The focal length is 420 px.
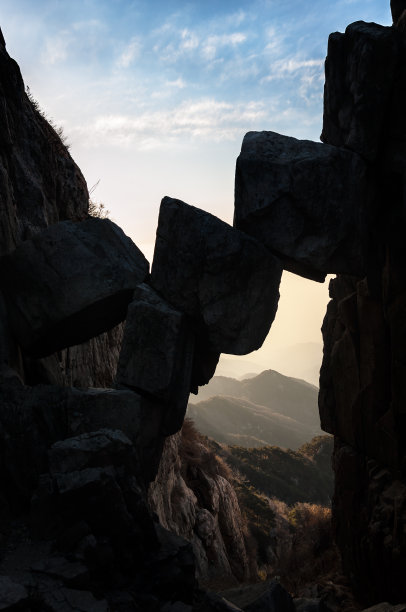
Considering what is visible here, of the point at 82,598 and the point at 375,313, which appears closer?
the point at 82,598

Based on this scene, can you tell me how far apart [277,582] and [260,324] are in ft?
13.0

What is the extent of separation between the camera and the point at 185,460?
21.7 meters

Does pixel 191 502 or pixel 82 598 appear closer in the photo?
pixel 82 598

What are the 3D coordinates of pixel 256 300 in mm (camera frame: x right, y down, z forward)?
(920, -95, 7246)

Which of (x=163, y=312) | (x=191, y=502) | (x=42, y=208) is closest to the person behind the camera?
(x=163, y=312)

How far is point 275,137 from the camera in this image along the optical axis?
762cm

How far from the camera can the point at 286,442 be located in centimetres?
7625

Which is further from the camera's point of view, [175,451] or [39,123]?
[175,451]

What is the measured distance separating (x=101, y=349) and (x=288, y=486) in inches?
1352

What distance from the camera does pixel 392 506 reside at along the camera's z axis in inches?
378

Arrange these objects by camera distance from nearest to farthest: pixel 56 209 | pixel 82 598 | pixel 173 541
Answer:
pixel 82 598
pixel 173 541
pixel 56 209

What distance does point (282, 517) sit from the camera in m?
28.9

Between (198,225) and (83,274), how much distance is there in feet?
6.85

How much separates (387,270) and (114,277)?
6.20m

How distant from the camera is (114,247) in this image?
289 inches

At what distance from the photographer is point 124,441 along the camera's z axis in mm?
5539

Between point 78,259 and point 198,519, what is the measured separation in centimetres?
1439

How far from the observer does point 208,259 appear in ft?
22.9

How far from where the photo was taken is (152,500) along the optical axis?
506 inches

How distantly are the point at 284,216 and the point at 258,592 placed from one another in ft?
19.5

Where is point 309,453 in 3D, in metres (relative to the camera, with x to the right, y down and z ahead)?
(11.98, 16.60, 47.44)

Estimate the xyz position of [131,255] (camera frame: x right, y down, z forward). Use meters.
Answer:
(-1.28, -0.90, 7.55)
